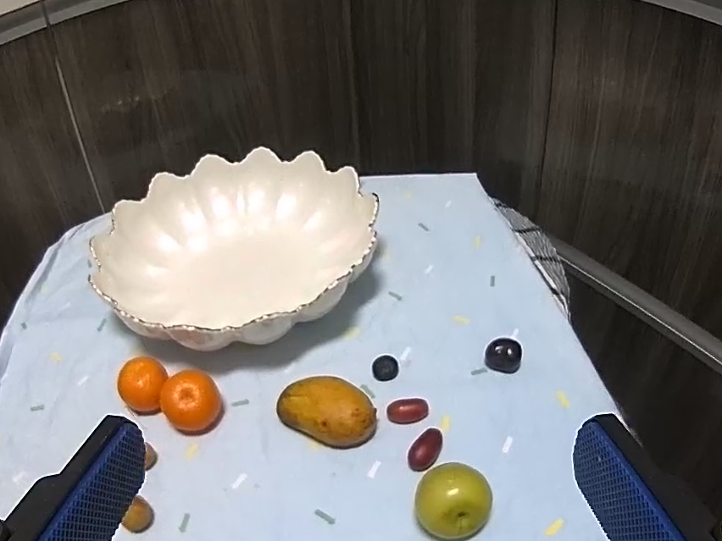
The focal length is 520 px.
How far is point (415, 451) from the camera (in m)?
0.342
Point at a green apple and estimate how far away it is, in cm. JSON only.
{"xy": [453, 501], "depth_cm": 28.4}
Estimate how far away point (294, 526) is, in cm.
31.4
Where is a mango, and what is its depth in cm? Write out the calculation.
Position in the image: (326, 410)
Edge pixels: (313, 440), (344, 379)
Size in the image = sqrt((344 - 313)^2 + (440 - 379)^2) = 68 px
Physical size: about 5.0 cm
Distance from the camera = focal length * physical size / size in the image = 520 * 5.0 / 68 = 38.2 cm
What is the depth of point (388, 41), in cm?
71.2
